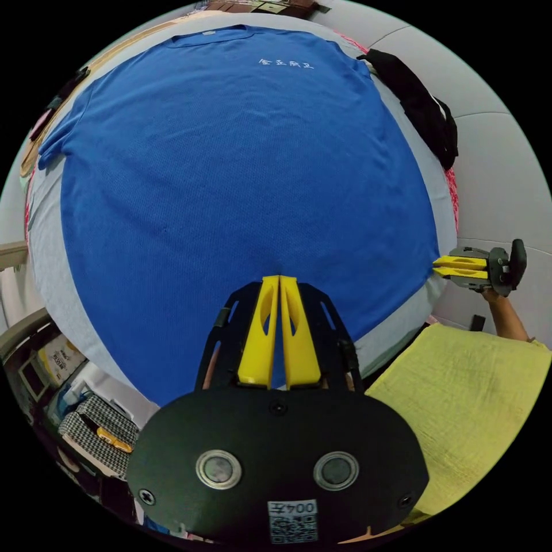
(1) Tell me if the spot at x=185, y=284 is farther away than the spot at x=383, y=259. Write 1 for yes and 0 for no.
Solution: 0
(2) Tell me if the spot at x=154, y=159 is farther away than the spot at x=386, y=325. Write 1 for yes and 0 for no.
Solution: 0
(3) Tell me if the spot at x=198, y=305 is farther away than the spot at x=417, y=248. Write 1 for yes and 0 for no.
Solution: 0
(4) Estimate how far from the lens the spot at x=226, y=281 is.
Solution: The distance between the camera and the spot at x=226, y=281 comes out to 0.169 m.
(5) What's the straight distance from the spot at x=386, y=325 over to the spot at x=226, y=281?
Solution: The distance of the spot at x=386, y=325 from the spot at x=226, y=281 is about 0.286 m.
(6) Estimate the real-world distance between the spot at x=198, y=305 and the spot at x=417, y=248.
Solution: A straight line from the spot at x=198, y=305 to the spot at x=417, y=248 would be 0.386 m long.
